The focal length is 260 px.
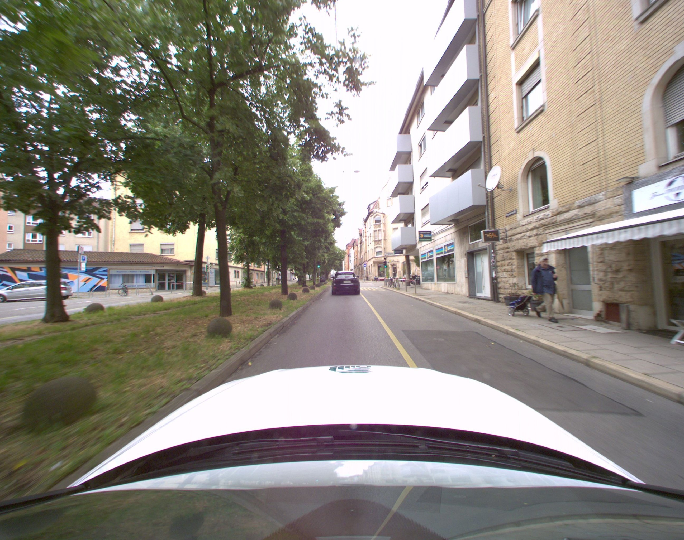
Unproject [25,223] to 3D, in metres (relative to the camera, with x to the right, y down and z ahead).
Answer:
(-51.43, -7.14, 40.96)

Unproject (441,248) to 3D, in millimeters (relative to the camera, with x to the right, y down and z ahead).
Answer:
(6438, -1329, 17439)

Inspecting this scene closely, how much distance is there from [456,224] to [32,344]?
16.4 meters

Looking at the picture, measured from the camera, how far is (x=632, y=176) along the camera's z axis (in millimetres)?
5853

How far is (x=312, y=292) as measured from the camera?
17374 millimetres

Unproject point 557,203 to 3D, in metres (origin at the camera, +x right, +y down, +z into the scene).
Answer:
(6.52, -1.98, 7.92)

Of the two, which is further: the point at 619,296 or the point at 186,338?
the point at 619,296

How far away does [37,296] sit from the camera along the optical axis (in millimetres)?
19644

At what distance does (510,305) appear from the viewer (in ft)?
26.4

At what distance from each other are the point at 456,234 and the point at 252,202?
12.0 meters

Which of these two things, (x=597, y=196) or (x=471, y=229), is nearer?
(x=597, y=196)

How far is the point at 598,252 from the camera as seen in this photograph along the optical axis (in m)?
6.60

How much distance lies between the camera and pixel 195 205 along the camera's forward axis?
21.2 feet

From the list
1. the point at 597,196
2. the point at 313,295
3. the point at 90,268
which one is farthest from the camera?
the point at 90,268

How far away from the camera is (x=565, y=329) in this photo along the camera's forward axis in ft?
19.6

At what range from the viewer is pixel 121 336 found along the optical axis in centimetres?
547

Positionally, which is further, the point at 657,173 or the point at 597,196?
the point at 597,196

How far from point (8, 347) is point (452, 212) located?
14486 millimetres

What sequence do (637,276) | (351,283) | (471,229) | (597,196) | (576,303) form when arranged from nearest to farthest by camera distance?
(637,276) → (597,196) → (576,303) → (471,229) → (351,283)

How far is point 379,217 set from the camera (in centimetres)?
5712

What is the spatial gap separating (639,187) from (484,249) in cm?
693

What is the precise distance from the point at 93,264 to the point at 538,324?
35.2 meters

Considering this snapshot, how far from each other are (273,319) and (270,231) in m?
10.2
